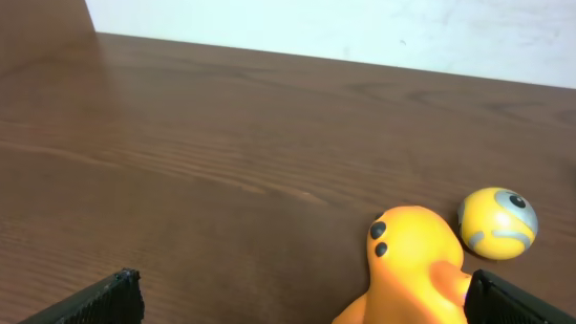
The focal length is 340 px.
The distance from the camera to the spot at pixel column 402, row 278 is 20.0 cm.
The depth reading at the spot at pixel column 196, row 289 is 25.6 cm.
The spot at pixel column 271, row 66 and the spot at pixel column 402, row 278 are 44.6 cm apart.
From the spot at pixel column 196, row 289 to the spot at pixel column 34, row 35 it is 56.6 cm.
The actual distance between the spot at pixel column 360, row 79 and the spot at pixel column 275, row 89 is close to 14.0 cm.
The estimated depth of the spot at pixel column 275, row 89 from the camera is 50.8 cm.
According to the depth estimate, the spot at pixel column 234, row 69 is 56.1 cm from the camera.
